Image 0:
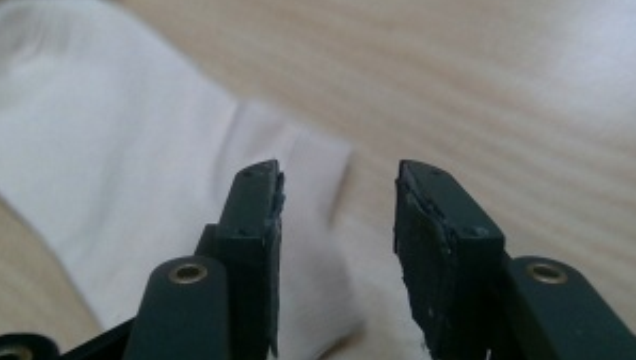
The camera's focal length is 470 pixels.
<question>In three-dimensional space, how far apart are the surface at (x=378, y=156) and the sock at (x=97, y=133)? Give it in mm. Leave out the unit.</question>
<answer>104</answer>
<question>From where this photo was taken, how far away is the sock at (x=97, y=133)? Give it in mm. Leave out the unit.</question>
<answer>169</answer>
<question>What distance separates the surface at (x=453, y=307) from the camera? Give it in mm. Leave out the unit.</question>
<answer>76</answer>
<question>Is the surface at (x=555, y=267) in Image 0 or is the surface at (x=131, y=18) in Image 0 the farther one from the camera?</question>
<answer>surface at (x=131, y=18) in Image 0</answer>
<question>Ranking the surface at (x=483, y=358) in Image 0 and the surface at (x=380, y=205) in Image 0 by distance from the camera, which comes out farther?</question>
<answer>surface at (x=380, y=205) in Image 0</answer>
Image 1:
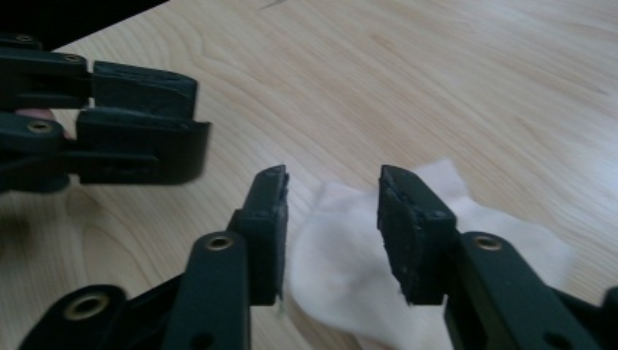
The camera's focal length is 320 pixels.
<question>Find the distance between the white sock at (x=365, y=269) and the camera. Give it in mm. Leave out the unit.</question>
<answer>125</answer>
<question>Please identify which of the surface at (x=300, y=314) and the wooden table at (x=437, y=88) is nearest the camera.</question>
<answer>surface at (x=300, y=314)</answer>
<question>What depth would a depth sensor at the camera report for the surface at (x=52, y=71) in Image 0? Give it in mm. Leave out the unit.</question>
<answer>187</answer>
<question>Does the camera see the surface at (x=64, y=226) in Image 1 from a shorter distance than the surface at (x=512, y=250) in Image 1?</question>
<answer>no</answer>
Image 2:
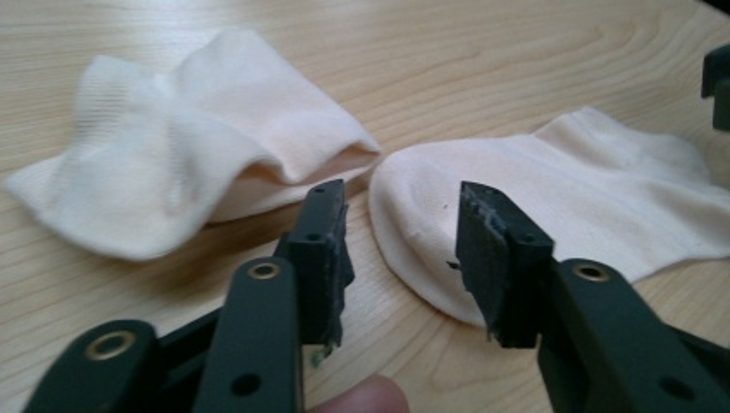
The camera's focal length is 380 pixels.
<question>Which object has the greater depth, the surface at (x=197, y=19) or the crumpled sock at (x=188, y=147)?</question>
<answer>surface at (x=197, y=19)</answer>
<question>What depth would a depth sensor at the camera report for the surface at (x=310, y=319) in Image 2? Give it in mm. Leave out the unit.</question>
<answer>70</answer>
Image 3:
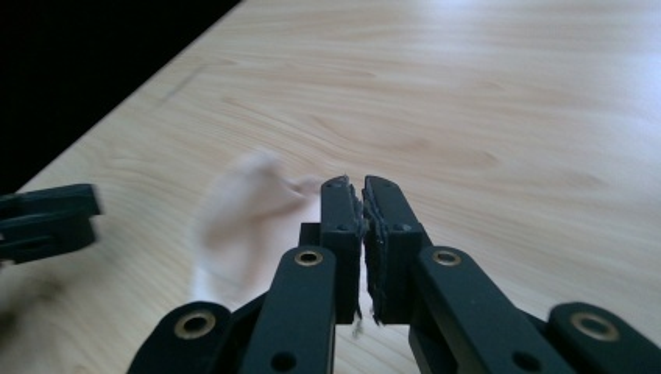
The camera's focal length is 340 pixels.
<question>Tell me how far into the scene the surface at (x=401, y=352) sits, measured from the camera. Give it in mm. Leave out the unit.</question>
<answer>148</answer>
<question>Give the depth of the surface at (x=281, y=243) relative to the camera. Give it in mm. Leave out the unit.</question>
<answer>205</answer>
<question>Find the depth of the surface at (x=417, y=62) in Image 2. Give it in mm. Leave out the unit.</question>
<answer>208</answer>
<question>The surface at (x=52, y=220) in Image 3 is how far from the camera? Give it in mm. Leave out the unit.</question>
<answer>181</answer>
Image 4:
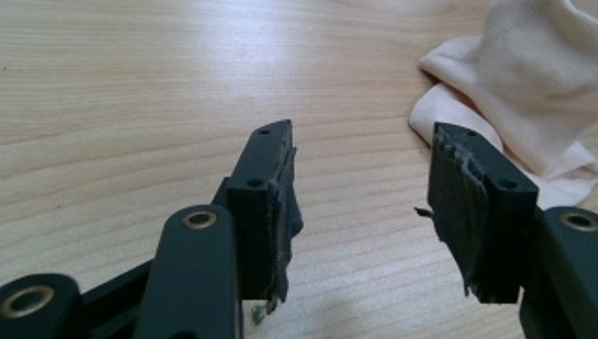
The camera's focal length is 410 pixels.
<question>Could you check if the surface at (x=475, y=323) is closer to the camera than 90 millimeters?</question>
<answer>no</answer>
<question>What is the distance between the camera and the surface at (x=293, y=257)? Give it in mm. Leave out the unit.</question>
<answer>133</answer>
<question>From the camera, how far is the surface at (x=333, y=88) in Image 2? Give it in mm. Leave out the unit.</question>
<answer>180</answer>
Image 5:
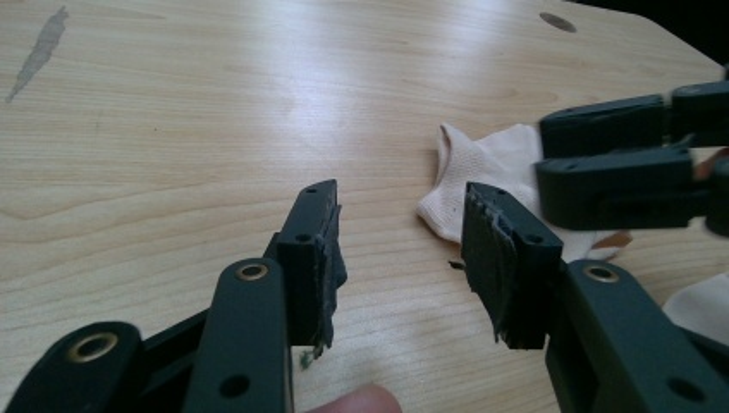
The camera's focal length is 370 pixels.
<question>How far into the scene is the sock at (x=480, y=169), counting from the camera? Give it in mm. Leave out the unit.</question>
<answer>182</answer>
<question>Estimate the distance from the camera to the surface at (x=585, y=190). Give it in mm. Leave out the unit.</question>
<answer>110</answer>
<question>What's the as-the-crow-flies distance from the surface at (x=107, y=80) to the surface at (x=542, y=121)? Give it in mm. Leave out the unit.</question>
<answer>203</answer>
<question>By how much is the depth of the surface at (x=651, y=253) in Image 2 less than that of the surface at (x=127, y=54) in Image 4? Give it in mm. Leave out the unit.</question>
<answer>24</answer>
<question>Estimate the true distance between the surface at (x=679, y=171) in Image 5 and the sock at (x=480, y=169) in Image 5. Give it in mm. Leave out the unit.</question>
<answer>98</answer>
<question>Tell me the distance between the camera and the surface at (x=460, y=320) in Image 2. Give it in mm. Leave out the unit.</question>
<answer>118</answer>
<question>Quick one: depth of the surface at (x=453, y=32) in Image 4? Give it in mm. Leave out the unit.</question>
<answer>242</answer>
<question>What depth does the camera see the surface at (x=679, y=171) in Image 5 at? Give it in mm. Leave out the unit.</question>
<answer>87</answer>
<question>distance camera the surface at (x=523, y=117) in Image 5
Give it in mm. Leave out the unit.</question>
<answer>268</answer>
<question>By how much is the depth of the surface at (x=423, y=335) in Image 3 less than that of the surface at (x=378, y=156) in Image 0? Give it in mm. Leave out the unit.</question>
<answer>89</answer>
